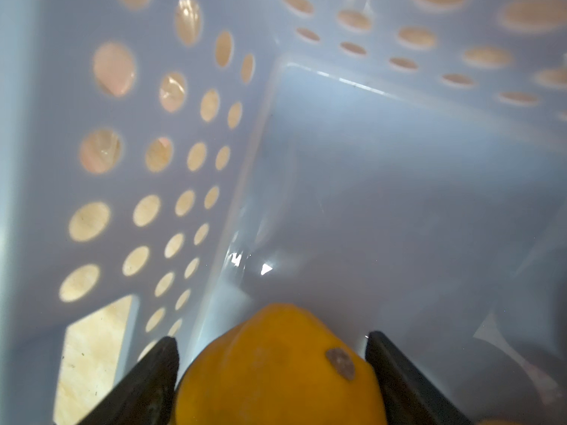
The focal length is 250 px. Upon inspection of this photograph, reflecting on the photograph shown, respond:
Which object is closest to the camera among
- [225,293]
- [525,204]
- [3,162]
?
[3,162]

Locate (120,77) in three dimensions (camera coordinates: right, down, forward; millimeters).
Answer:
(-31, -24, 46)

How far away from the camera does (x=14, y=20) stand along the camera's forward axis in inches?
1.25

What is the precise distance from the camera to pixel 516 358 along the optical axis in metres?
0.093

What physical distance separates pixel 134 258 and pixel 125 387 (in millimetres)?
33

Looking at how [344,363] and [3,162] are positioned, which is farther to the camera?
[344,363]

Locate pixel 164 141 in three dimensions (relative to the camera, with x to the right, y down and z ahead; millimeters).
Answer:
(-30, -17, 62)

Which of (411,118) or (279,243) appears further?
(279,243)

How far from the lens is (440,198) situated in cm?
9.1

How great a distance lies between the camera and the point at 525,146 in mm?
82

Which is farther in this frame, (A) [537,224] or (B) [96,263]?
(A) [537,224]

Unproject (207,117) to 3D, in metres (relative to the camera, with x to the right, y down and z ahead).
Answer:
(-0.023, -0.026, 0.073)

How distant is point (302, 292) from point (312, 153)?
55 mm

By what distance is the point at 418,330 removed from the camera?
10.1cm

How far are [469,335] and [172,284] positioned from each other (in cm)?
11.0

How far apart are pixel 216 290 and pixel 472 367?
10.7cm

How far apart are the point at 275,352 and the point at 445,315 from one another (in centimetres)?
6.6

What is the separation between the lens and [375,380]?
86mm

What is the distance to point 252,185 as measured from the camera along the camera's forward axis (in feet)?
0.357

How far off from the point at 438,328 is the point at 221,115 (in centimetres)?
10.6

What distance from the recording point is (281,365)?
7.2cm

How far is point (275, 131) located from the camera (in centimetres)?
10.2

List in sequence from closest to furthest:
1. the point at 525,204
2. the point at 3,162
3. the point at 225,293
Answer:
the point at 3,162, the point at 525,204, the point at 225,293
